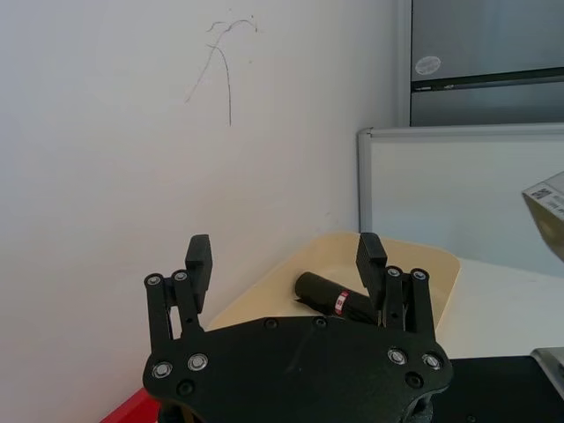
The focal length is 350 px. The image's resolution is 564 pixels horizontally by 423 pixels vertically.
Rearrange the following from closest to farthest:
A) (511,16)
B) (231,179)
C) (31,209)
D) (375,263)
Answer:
(375,263) → (31,209) → (231,179) → (511,16)

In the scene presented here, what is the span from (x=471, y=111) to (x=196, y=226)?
3.200 ft

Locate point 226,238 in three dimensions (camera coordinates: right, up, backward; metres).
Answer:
(-0.084, -0.039, -0.531)

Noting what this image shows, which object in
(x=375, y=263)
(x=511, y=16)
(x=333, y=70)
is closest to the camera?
(x=375, y=263)

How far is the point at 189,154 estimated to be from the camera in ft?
1.444

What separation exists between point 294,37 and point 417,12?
27.23 inches

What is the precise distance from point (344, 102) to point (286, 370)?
2.325 feet

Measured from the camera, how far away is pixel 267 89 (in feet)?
1.748

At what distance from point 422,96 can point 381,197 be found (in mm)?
477

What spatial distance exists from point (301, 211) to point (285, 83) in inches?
9.61

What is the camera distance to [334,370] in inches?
4.03

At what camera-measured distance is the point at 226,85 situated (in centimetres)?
46.4

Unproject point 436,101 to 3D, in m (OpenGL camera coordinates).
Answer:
(0.495, 0.354, -1.097)

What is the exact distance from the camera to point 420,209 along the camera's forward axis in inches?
31.77

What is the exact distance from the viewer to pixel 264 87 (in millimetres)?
528

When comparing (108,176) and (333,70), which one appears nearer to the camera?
(108,176)

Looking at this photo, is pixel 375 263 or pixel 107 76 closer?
pixel 375 263

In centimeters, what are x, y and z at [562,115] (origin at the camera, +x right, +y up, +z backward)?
(78.8, 27.1, -96.1)

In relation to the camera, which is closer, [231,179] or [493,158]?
[231,179]

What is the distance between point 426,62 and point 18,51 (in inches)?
42.69

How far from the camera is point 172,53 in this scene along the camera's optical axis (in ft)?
1.277

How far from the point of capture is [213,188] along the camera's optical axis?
1.603 ft

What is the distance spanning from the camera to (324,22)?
62.2 centimetres
